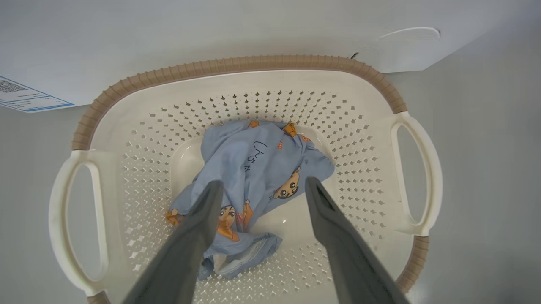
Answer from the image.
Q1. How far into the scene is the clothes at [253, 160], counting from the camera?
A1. 24.1cm

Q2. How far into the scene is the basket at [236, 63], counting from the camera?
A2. 18.3cm

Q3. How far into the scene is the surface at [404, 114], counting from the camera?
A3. 17.8cm

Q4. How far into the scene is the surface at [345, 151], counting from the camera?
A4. 26.7cm

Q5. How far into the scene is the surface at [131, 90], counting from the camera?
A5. 17.0cm

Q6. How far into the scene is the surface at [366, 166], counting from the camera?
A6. 23.5cm

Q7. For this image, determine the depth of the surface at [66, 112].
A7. 28.3cm

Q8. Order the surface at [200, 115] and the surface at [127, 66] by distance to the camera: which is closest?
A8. the surface at [127, 66]

